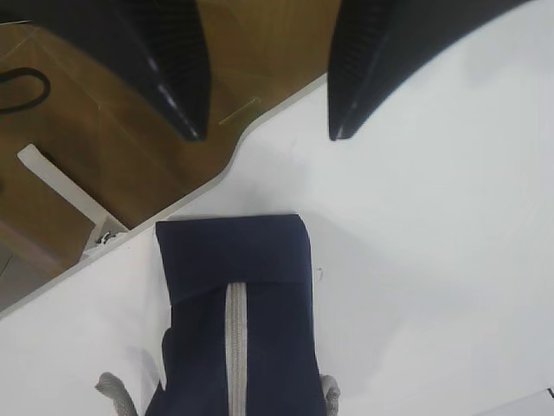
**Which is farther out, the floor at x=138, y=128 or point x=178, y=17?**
The floor at x=138, y=128 lies farther out.

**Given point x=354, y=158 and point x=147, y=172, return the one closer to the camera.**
Point x=354, y=158.

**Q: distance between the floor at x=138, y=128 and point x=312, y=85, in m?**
Looks like 0.909 metres.

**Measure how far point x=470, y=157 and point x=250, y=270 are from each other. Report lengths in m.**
Just about 0.214 metres.

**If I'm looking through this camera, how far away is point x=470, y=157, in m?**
0.370 metres.

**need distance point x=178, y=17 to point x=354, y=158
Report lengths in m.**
They're about 0.289 metres apart.

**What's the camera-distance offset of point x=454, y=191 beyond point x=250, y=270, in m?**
That's about 0.062 metres.

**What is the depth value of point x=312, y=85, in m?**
It's about 0.335 metres away.

